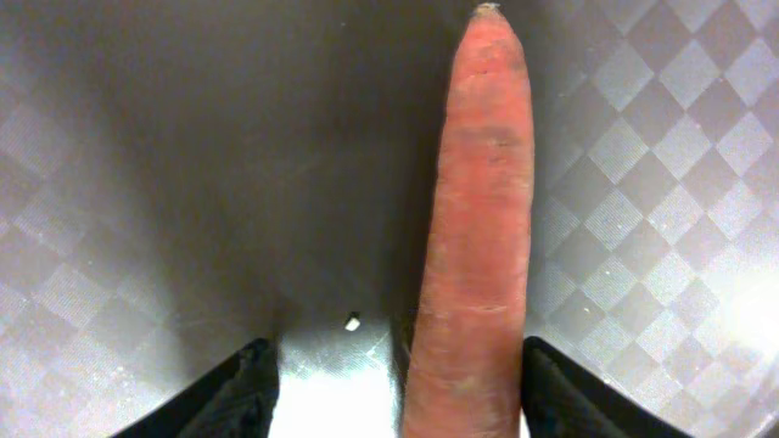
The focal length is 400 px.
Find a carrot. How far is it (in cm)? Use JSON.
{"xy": [466, 348], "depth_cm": 8.0}
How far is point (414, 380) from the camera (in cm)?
8.6
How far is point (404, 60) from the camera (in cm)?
9.0
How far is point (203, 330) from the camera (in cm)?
9.8
